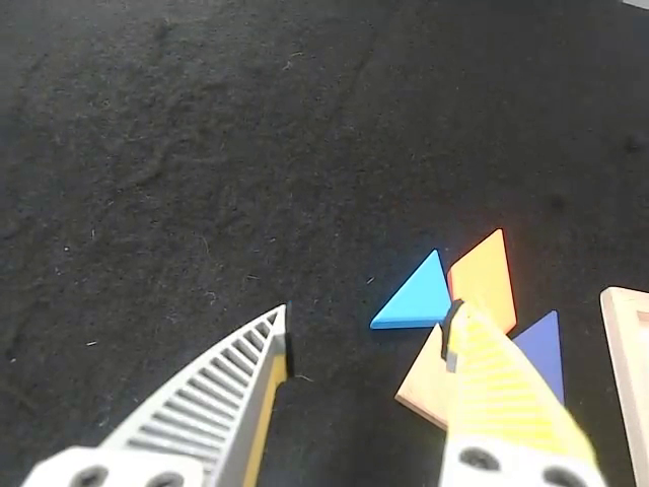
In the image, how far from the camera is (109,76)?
0.254 metres

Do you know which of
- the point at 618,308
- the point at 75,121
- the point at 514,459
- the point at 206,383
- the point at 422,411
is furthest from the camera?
the point at 75,121

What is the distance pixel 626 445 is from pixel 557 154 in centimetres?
14.7

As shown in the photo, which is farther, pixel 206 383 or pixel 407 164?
pixel 407 164

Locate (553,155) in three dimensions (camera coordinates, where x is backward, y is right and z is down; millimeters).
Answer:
(-251, 130, -45)

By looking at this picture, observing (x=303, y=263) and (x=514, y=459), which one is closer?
(x=514, y=459)

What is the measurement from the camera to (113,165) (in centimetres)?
22.4

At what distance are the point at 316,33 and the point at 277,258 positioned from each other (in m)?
0.163

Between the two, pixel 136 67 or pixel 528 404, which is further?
pixel 136 67

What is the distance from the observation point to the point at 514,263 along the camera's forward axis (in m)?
0.214

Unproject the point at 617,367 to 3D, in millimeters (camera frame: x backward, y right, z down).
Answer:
(-189, 124, 53)

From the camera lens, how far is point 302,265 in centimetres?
20.4

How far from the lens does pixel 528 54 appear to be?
0.296 meters

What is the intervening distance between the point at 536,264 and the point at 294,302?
11.4 cm

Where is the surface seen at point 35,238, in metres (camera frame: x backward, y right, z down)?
(-0.200, -0.120, 0.000)

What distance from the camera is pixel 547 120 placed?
0.870 ft

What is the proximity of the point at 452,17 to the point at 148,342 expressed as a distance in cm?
27.8

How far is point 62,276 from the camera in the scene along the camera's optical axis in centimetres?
19.2

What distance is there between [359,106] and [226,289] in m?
0.132

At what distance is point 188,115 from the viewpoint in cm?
24.5

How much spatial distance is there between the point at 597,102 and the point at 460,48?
88mm

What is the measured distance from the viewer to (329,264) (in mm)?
205

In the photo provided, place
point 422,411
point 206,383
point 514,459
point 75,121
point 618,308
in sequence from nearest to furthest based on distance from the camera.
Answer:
point 514,459, point 206,383, point 422,411, point 618,308, point 75,121
